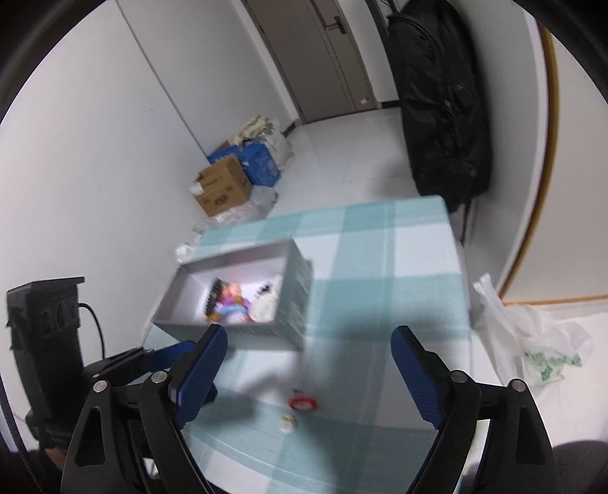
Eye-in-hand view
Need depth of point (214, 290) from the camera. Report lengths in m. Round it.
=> 0.28m.
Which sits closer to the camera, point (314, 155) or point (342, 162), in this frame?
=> Point (342, 162).
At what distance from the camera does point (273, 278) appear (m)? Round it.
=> 0.29m.
